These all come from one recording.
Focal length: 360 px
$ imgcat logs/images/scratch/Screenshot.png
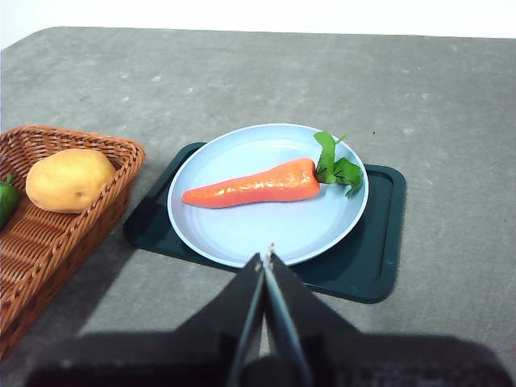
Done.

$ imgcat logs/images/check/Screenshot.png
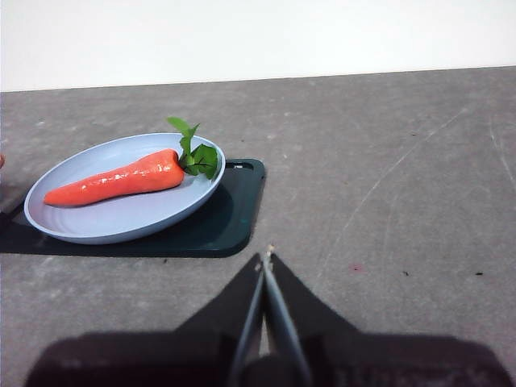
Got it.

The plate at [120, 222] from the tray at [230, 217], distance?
approx 106 millimetres
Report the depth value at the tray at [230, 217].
I'd estimate 351 millimetres.
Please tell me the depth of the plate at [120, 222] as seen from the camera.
It's 355 millimetres away.
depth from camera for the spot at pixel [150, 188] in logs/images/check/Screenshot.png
About 381 millimetres.
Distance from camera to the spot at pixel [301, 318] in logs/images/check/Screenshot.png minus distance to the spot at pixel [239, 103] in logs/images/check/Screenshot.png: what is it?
Just about -559 millimetres.
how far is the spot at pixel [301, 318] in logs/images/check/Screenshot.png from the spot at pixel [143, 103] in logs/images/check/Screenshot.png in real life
676 millimetres or so.
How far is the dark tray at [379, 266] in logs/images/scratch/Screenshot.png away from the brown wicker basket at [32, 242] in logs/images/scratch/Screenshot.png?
roughly 342 millimetres
